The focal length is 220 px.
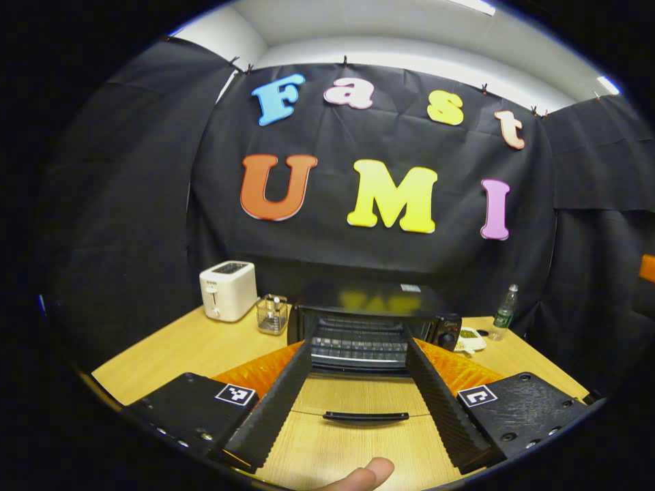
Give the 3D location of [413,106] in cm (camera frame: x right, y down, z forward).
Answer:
(33.8, -69.8, 71.4)

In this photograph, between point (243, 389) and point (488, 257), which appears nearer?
point (243, 389)

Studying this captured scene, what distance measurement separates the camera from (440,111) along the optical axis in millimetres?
705

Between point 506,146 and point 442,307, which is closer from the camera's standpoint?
point 442,307

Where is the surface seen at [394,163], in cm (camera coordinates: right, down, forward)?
(24.4, -35.8, 74.5)

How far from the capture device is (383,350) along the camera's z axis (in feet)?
1.369

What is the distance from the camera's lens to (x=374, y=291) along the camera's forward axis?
0.469 metres

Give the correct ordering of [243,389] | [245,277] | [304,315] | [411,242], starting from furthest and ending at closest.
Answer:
[411,242] > [245,277] > [304,315] > [243,389]

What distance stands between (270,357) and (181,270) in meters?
0.856

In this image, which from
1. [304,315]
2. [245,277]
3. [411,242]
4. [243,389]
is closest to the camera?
[243,389]

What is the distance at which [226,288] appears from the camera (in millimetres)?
531

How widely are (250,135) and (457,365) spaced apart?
39.37 inches

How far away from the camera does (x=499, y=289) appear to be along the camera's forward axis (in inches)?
27.28

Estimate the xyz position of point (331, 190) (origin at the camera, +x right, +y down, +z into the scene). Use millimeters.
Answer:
(9, -223, 760)

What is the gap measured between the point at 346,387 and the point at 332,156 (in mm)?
814

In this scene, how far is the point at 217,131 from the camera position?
2.482 ft

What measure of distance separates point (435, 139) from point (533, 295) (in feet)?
3.093

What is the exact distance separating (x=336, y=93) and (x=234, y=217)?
0.739 m

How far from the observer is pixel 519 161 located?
0.613m

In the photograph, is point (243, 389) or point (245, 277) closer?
point (243, 389)

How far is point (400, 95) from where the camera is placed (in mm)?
711

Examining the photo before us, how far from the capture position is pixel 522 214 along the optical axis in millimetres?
648

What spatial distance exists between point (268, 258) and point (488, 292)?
0.894m
